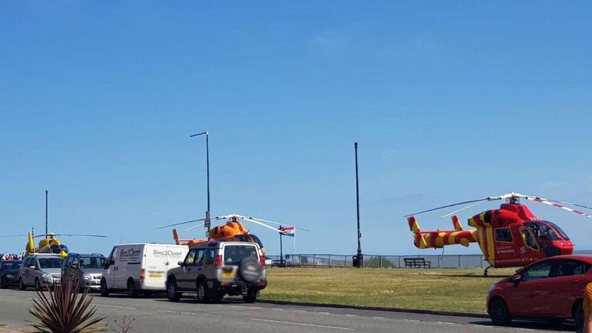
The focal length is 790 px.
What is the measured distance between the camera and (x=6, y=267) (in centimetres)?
4131

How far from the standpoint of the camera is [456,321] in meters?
19.2

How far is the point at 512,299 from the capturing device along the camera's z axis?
1778cm

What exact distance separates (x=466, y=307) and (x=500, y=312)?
4.36 m

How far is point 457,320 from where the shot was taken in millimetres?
19516

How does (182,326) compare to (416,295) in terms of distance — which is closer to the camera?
(182,326)

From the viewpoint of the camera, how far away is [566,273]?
16.9m

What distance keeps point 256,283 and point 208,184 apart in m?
26.0

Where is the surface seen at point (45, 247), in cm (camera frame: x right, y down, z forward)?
(-1851, 595, 5866)

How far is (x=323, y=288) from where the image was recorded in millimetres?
32719

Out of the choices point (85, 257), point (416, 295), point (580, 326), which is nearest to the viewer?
point (580, 326)

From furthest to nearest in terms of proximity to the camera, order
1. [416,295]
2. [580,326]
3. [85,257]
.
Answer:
[85,257] > [416,295] > [580,326]

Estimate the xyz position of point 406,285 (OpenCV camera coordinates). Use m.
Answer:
(4.59, 4.93, 32.97)

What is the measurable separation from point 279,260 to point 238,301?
151 feet

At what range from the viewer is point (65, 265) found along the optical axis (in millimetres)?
33875

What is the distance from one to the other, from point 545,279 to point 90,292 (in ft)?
71.8

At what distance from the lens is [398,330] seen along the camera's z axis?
660 inches

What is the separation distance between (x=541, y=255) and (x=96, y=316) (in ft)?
72.9

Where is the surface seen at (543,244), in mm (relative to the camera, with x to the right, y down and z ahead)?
(11117, 3492, 35750)

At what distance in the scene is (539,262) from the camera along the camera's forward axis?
1756 cm

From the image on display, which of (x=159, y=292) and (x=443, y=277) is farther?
(x=443, y=277)

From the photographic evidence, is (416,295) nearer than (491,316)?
No

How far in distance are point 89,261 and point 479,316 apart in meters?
19.2
